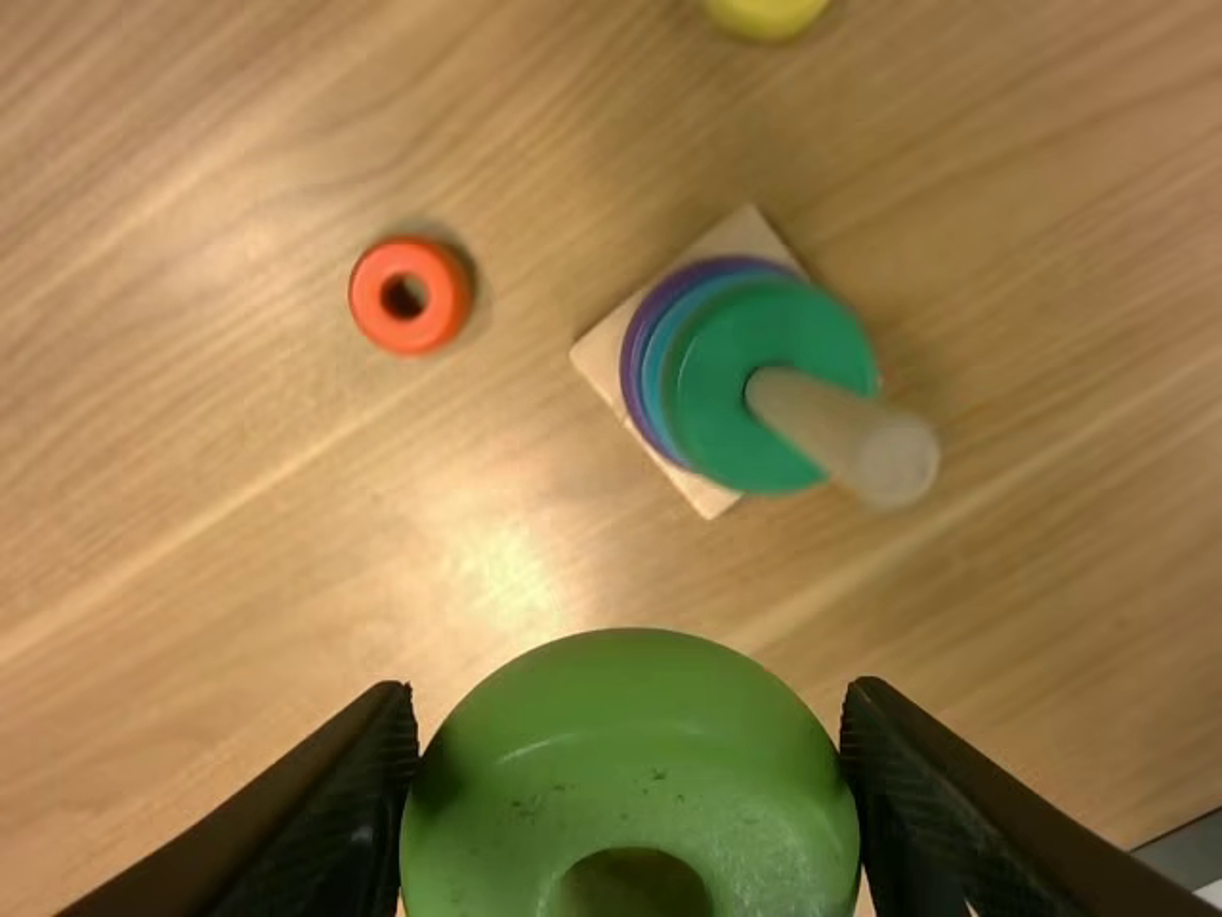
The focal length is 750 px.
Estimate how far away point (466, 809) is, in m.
0.08
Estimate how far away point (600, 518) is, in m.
0.30
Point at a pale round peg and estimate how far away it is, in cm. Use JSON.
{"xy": [871, 447], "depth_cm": 10.9}
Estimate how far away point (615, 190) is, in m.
0.28
